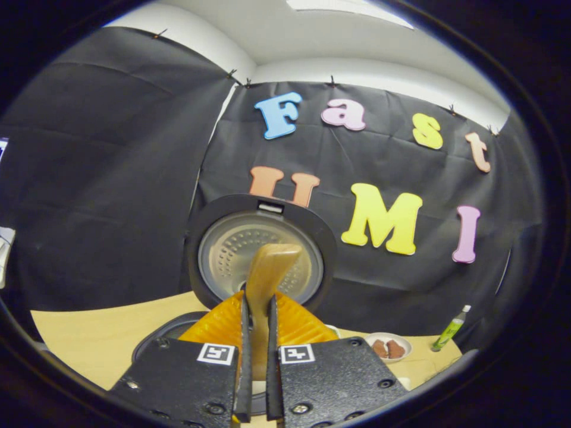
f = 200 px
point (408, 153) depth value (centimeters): 78.0
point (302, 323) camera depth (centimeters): 9.3
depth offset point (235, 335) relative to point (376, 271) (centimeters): -65.2
